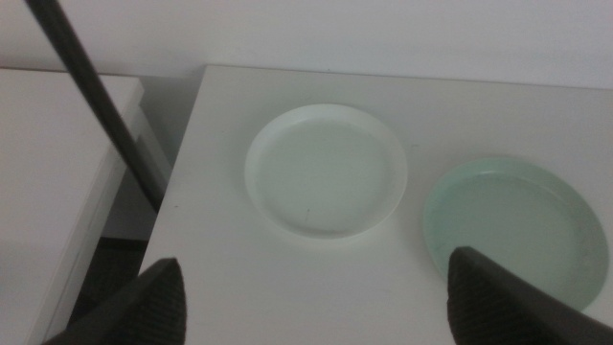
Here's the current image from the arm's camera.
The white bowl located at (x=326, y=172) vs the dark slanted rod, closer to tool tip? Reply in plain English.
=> The dark slanted rod sits closer.
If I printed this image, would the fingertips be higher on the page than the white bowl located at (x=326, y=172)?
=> No.
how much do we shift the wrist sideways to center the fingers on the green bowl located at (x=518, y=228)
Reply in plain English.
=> From here, 23.3 cm to the right.
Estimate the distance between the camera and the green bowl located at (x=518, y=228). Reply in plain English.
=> Estimated at 48.6 cm.
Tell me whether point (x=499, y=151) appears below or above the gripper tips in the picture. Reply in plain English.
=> In the picture, point (x=499, y=151) is above the gripper tips.
